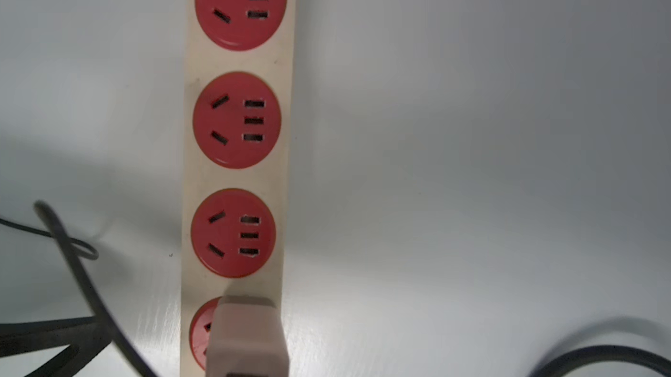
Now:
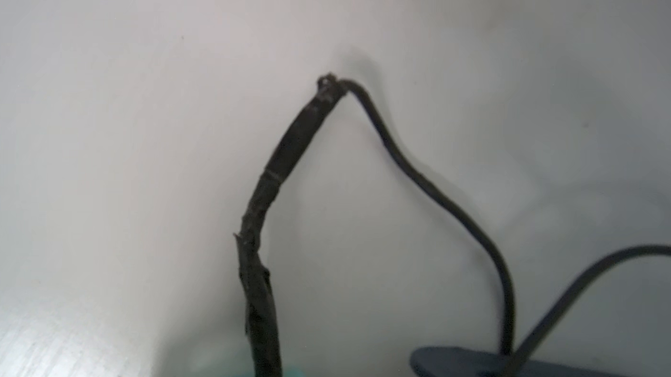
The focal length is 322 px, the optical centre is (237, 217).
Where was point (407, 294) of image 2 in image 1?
out of view
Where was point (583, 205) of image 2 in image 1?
out of view
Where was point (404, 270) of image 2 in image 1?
out of view
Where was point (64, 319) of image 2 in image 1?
out of view
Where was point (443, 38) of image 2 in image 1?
out of view
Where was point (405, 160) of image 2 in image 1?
out of view
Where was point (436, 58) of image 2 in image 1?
out of view
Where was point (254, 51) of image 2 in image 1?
out of view
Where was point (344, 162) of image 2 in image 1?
out of view
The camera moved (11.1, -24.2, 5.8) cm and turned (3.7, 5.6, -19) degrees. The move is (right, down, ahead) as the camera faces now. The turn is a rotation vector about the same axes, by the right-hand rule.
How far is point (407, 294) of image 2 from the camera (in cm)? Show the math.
Match in image 1: out of view, so can't triangulate
Depth ≈ 10.3 cm
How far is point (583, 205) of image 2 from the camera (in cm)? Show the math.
Match in image 1: out of view, so can't triangulate
Depth ≈ 10.2 cm
